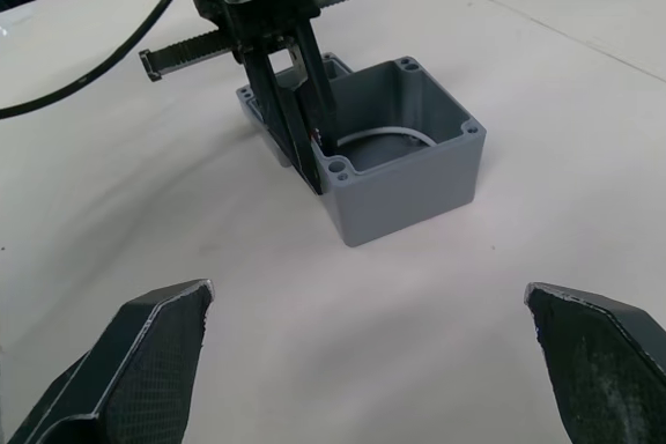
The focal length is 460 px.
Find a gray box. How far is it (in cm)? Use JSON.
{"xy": [402, 168], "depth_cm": 19.2}
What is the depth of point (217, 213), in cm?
25.2
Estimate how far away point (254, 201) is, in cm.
25.2
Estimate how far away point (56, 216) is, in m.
0.276
